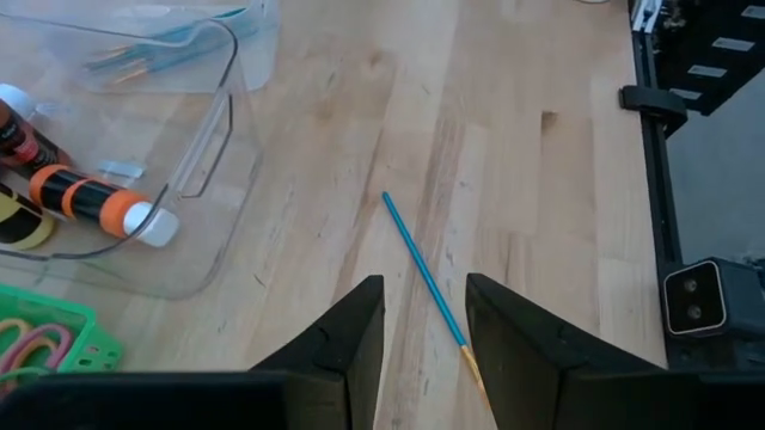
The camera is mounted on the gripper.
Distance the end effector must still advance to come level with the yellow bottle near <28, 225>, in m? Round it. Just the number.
0.15

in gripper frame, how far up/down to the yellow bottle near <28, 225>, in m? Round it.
0.04 down

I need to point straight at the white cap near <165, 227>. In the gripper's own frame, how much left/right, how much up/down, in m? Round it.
0.17 to the left, then 0.04 down

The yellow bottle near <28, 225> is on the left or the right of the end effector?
left

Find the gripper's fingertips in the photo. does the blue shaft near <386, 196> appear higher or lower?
higher

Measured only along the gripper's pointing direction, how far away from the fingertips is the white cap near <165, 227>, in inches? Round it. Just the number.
6

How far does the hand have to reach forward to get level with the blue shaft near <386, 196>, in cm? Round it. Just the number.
20

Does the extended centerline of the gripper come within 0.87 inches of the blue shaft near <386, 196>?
no

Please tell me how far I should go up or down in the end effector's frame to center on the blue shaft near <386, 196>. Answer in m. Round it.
0.03 down

